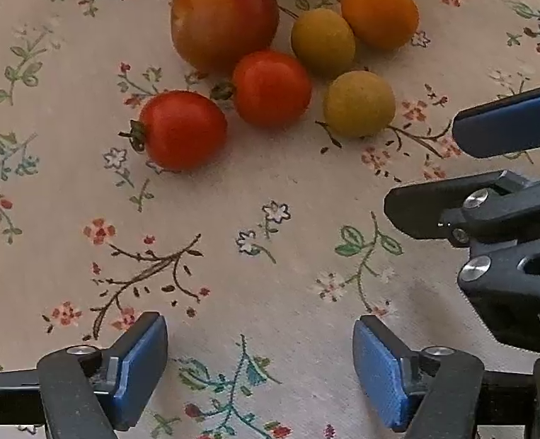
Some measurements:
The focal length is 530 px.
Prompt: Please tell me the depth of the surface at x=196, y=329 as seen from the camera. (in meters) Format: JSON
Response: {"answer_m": 0.172}

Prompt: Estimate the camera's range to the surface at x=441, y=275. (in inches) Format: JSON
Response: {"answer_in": 7.0}

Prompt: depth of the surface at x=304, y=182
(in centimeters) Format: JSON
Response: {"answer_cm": 19.3}

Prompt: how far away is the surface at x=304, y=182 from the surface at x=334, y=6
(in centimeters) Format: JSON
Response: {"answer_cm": 9.2}

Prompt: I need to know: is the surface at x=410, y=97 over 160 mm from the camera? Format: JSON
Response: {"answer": true}

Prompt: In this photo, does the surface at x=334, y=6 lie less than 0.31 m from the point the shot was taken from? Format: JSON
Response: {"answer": true}

